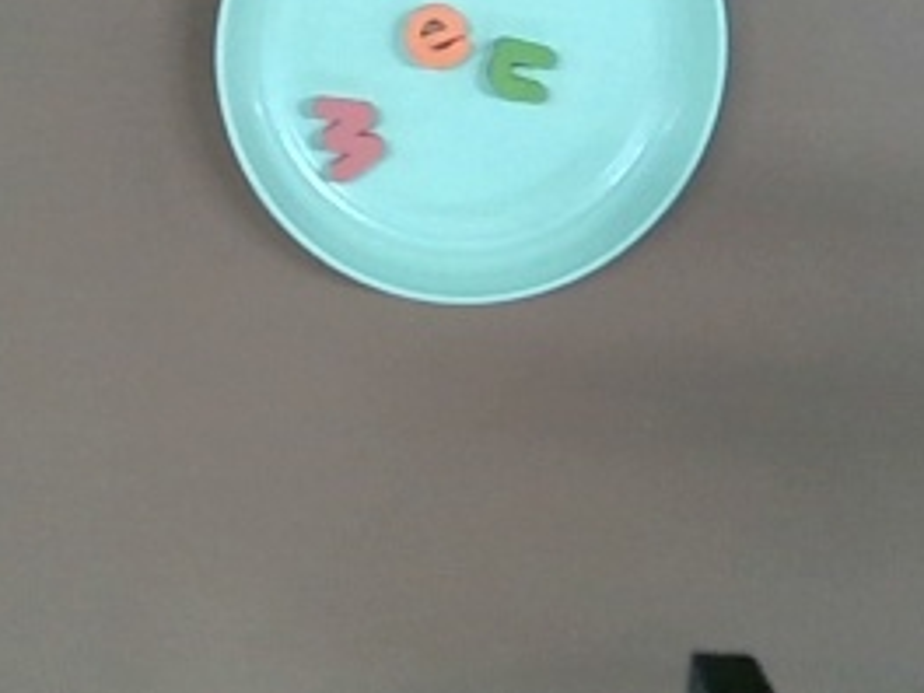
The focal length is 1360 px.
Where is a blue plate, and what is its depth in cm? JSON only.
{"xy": [526, 169], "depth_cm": 55.8}
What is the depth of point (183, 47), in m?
0.54
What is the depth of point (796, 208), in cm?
57.3
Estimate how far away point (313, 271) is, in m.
0.57
